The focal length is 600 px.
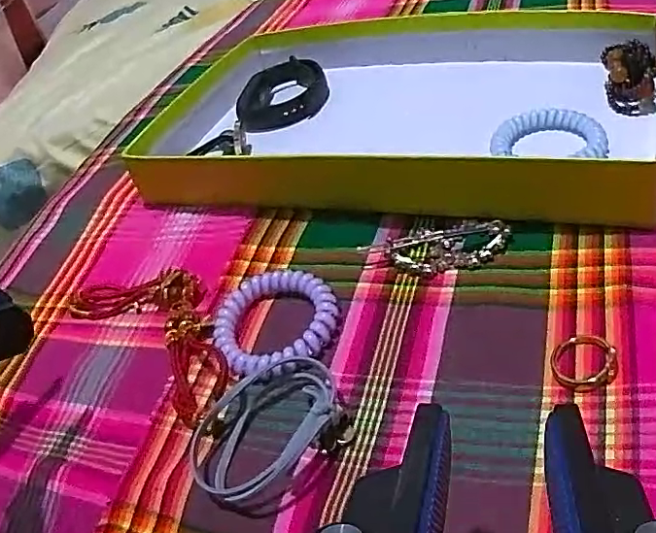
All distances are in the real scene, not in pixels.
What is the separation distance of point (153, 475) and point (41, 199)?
603 millimetres

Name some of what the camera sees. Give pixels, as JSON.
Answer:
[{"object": "glittering chain brooch", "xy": [448, 244]}, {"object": "thin gold ring", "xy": [583, 362]}]

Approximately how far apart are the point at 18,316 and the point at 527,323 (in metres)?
0.190

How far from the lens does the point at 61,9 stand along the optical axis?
1.434 metres

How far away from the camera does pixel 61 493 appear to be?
21.0 centimetres

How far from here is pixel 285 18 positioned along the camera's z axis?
50.9 centimetres

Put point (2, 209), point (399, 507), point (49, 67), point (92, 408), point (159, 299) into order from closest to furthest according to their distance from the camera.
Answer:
point (399, 507) < point (92, 408) < point (159, 299) < point (2, 209) < point (49, 67)

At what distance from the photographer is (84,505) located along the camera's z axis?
0.202m

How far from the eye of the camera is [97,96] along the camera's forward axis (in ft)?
2.369

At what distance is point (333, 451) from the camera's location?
7.41 inches

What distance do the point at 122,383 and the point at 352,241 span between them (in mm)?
118

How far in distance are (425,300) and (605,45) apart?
19.7 cm

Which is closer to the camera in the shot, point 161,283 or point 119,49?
point 161,283

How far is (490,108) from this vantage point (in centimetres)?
30.0

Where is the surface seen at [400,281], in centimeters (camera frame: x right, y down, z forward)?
(2.9, 0.6, 23.5)

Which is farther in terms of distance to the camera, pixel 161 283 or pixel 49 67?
pixel 49 67

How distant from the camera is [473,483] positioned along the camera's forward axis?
0.163m

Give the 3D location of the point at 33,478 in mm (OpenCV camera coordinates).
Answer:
(-130, 85, 221)
